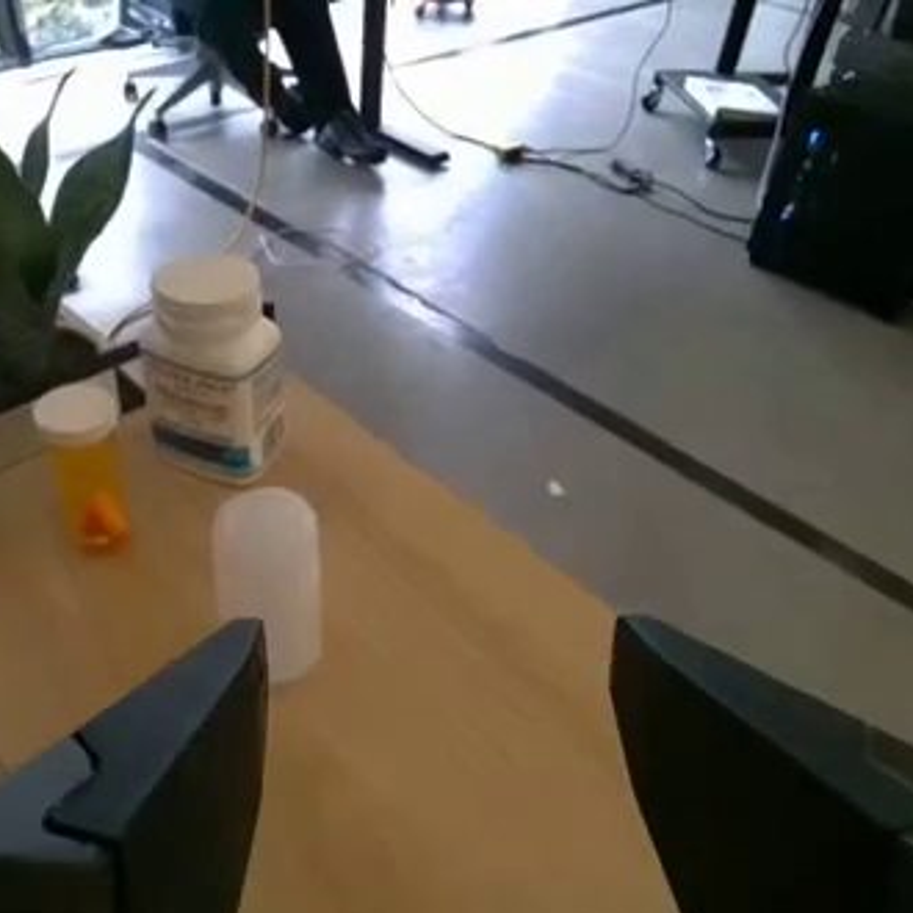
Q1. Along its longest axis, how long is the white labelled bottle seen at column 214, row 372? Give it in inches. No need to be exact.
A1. 3 in

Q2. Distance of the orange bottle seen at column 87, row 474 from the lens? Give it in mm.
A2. 315 mm

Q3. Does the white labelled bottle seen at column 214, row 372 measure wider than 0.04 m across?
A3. yes

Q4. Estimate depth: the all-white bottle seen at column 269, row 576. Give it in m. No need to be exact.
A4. 0.27 m

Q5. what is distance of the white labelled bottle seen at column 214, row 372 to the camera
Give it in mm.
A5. 333 mm

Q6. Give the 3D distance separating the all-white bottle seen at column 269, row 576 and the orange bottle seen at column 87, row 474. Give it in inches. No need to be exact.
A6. 4 in

